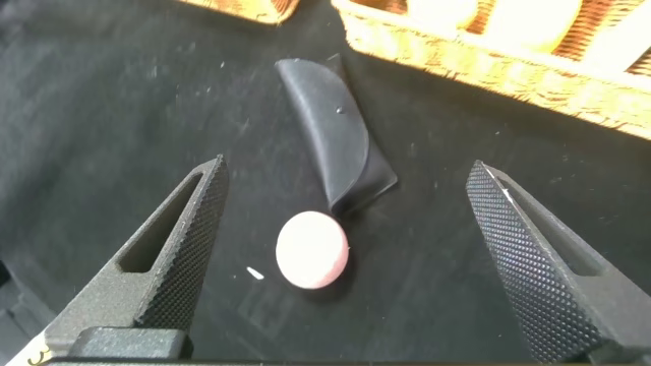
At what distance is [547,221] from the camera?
0.096m

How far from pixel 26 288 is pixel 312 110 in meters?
0.466

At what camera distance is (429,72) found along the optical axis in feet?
1.096

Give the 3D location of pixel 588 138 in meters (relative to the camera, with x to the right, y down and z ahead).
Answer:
(0.223, -0.040, 0.276)

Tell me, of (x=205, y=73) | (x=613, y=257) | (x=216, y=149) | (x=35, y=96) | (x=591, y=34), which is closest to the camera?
(x=613, y=257)

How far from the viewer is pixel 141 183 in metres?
0.425

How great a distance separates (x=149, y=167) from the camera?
0.428m

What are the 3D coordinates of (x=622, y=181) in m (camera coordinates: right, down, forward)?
(0.239, -0.004, 0.262)

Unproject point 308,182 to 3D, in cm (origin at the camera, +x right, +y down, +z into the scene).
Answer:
(-1.6, -0.4, 35.0)

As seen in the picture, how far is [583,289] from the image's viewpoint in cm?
7.6

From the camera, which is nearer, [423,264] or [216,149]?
[423,264]

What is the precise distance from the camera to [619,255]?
0.251m

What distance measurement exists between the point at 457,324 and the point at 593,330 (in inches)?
9.08

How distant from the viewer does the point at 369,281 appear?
30.7 centimetres

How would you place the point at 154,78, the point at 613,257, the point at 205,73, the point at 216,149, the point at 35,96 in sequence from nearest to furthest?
the point at 613,257 < the point at 216,149 < the point at 205,73 < the point at 154,78 < the point at 35,96

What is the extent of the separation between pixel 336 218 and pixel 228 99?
20.7cm

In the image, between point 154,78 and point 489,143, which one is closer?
point 489,143

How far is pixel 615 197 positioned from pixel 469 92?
148 mm

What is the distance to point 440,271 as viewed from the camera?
28.9cm

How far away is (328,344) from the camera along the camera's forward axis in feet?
1.003

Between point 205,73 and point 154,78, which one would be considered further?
point 154,78

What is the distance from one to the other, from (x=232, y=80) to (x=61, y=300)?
0.359 meters

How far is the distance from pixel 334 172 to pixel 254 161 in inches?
4.52
